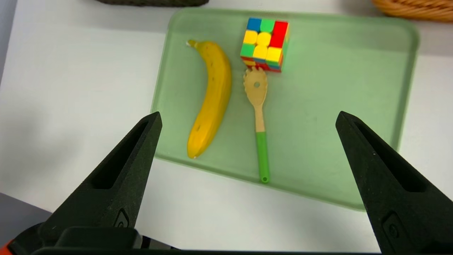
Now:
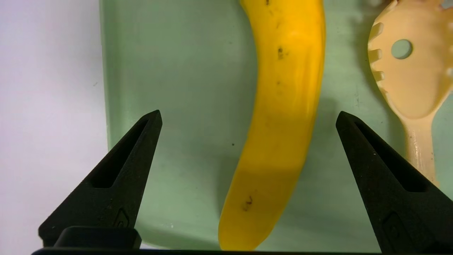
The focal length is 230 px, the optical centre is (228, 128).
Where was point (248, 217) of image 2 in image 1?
[198, 133]
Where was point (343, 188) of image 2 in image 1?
[239, 135]
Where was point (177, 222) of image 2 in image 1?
[171, 152]
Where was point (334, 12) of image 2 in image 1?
[238, 71]
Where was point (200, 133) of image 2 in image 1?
[188, 110]
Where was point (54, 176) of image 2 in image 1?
[117, 129]
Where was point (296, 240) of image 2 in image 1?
[220, 159]
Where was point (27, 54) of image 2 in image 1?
[124, 74]
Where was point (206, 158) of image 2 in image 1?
[188, 121]
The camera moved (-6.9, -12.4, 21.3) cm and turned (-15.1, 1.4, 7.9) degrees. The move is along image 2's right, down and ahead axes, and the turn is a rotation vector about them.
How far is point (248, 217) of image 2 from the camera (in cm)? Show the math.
Match in image 1: (198, 133)
Lens distortion: small
With the camera's turn undone = (198, 133) rotated by (15.1, -1.4, -7.9) degrees = (188, 76)
Parallax in y = 76 - 217 = -141 px
Pixels from centre = 76 - 128 = -52 px
Depth = (focal length * move down - pixels from centre * move ahead) / parallax = (230 * (-12.4) - (-52) * 21.3) / (-141) = (-2852 - (-1107.6)) / (-141) = -1744.4 / (-141) = 12.4 cm
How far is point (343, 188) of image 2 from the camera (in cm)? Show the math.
Match in image 1: (239, 135)
Lens distortion: small
With the camera's turn undone = (239, 135) rotated by (15.1, -1.4, -7.9) degrees = (230, 72)
Parallax in y = 72 - 188 = -116 px
Pixels from centre = 72 - 128 = -56 px
Depth = (focal length * move down - pixels from centre * move ahead) / parallax = (230 * (-12.4) - (-56) * 21.3) / (-116) = (-2852 - (-1192.8)) / (-116) = -1659.2 / (-116) = 14.3 cm
